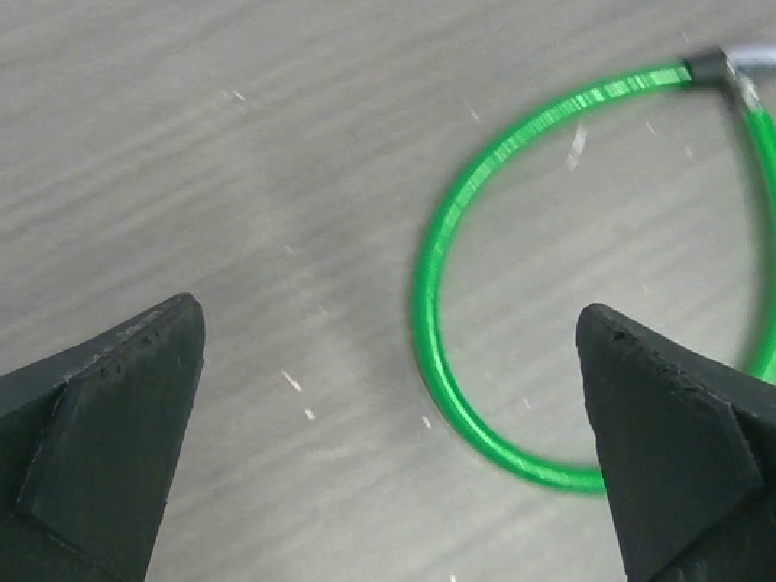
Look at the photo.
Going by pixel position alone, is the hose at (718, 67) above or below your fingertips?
above
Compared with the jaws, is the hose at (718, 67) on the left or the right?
right
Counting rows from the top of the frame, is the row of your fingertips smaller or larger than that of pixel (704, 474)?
smaller
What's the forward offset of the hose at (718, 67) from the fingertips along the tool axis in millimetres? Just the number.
188
